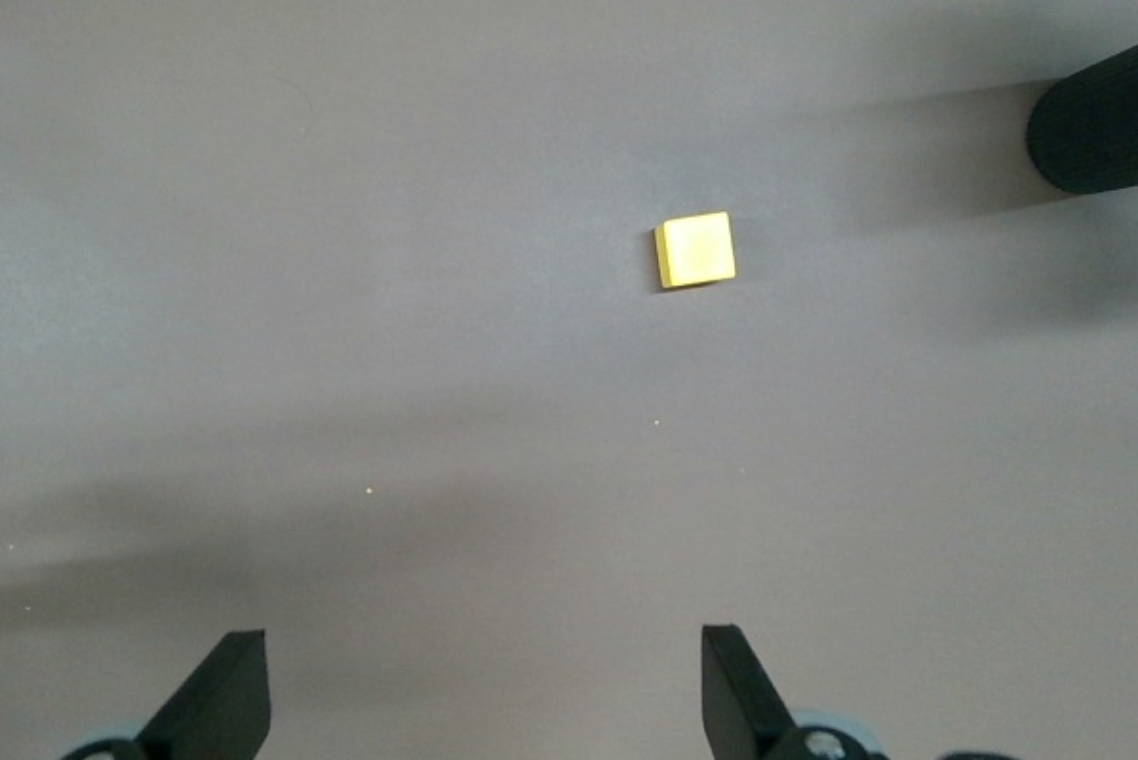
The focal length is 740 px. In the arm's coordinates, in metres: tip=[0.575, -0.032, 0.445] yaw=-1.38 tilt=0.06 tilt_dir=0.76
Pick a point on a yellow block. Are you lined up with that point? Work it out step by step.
Yellow block: pixel (697, 250)
Spot straight below the gripper: (533, 409)
Offset right in the picture: about 0.127 m
Offset up in the picture: about 0.123 m
Picture right, in the arm's axes = (cos(yaw), sin(yaw)) = (cos(-1.38), sin(-1.38)) = (0.190, -0.982)
Picture up, in the arm's axes = (-sin(yaw), cos(yaw)) = (0.982, 0.190)
Move = offset right * picture right + offset up * picture up = 0.127 * (0.190, -0.982) + 0.123 * (0.982, 0.190) = (0.145, -0.101) m
New position = tip + move = (0.575, -0.032) + (0.145, -0.101) = (0.720, -0.133) m
Distance to move = sqrt(0.145^2 + (-0.101)^2) = 0.177 m
Lined up (within 0.02 m)? 0.177 >= 0.02, so no
